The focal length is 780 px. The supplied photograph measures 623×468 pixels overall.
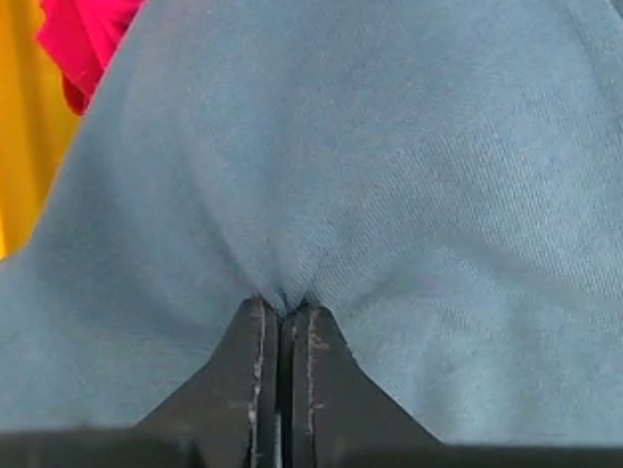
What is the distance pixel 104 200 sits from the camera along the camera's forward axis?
0.493 feet

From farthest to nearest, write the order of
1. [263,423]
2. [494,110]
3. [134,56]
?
[134,56] > [494,110] > [263,423]

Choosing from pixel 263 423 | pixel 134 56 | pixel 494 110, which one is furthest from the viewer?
pixel 134 56

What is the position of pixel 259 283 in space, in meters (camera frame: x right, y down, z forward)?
(-0.009, 0.009, 0.135)

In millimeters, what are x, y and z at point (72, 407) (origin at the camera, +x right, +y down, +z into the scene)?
(-46, 33, 149)

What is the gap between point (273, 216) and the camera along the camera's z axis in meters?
0.133

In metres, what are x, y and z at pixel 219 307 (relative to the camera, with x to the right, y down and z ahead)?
(-0.017, 0.013, 0.142)

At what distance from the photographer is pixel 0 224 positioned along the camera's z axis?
0.183 meters

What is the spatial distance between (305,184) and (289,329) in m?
0.024

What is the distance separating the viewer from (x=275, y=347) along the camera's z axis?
0.117 m

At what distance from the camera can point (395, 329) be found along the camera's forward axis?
0.489 feet

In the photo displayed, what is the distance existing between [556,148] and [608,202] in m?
0.014

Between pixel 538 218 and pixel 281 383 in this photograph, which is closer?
pixel 281 383

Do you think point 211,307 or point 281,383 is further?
point 211,307

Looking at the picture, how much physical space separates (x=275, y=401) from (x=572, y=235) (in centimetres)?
6.5

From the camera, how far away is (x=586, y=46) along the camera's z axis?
12.8 centimetres

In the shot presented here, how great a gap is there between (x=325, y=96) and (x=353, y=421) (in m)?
0.062

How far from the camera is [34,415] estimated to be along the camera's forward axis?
0.493ft

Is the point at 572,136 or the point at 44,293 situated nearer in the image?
the point at 572,136

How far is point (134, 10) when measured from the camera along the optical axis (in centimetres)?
17.4

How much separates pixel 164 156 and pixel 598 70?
0.076 m

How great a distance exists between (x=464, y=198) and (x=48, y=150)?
5.77 inches

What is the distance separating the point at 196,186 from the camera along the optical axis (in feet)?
0.452
